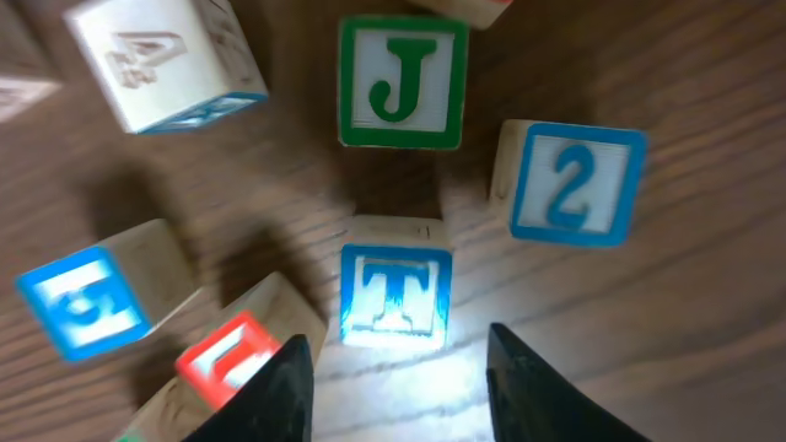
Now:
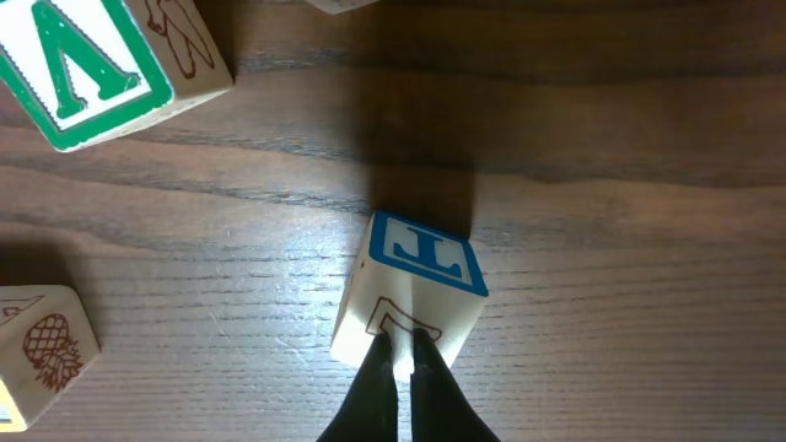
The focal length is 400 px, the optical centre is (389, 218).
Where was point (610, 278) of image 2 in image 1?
out of view
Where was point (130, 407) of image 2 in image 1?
out of view
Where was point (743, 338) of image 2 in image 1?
out of view
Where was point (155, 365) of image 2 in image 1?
out of view
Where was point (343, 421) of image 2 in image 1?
on the gripper
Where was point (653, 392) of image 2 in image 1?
out of view
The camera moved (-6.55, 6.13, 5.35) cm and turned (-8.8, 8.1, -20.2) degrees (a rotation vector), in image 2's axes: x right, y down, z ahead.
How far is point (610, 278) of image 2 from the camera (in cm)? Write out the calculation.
Same point in image 1: out of view, so can't triangulate
Depth by eye ≈ 12.2 cm
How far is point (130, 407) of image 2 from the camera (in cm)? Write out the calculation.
Same point in image 1: out of view, so can't triangulate
Depth by eye ≈ 14.8 cm
